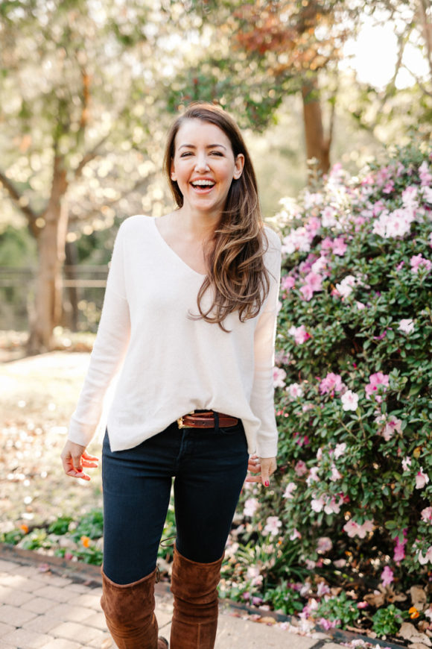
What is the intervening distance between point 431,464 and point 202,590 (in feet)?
3.53

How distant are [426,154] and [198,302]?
1.95m

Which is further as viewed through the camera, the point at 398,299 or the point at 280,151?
the point at 280,151

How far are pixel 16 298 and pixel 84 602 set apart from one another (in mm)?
17554

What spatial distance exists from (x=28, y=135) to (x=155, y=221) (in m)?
10.9

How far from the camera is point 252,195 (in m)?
2.21

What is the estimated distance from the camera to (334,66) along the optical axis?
20.8ft

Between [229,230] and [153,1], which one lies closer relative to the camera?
[229,230]

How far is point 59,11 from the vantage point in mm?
9289

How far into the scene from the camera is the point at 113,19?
32.3ft

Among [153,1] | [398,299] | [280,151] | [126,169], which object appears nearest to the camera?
[398,299]

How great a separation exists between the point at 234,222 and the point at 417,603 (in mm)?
2025

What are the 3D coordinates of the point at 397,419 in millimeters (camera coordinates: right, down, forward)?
(769, 403, 2789)

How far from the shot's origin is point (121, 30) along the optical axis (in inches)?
389

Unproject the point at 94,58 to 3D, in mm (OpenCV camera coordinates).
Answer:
(-1986, -4331, 10727)

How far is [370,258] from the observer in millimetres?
3193

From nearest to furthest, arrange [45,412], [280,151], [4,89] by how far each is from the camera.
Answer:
[45,412] → [4,89] → [280,151]

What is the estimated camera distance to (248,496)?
347 centimetres

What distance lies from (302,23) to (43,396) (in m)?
5.19

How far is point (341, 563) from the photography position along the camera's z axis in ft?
10.9

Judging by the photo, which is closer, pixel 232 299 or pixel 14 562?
pixel 232 299

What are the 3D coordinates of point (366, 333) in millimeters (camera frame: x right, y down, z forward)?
(660, 37, 2879)

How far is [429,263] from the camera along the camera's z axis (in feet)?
9.29
